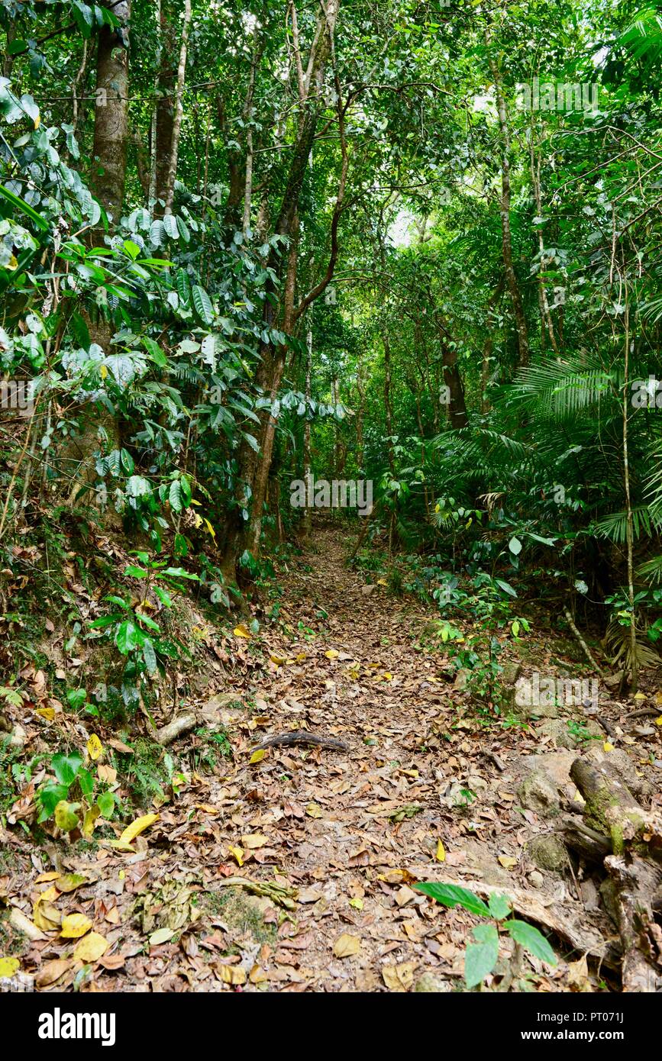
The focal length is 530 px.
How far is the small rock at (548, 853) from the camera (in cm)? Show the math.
Opposite edges: (527, 854), (568, 854)
Physical size ≈ 20.1 cm
Apparent size = 568 - 527 = 41 px
Distance = focal length * physical size / apparent size = 530 * 20.1 / 41 = 259.8 cm
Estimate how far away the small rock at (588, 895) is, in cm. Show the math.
Opposite edges: (583, 881), (595, 910)
Physical size ≈ 13.6 cm
Apparent size = sqrt((595 - 583)^2 + (910 - 881)^2) = 31 px
Distance = focal length * physical size / apparent size = 530 * 13.6 / 31 = 232.5 cm
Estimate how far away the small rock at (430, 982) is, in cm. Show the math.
Opposite edges: (413, 988), (451, 988)
Physical size ≈ 13.3 cm
Apparent size = 451 - 413 = 38 px
Distance = focal length * physical size / apparent size = 530 * 13.3 / 38 = 185.5 cm
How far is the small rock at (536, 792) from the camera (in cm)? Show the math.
Opposite edges: (539, 773), (539, 816)
Physical size ≈ 23.8 cm
Apparent size = 816 - 773 = 43 px
Distance = focal length * physical size / apparent size = 530 * 23.8 / 43 = 293.3 cm
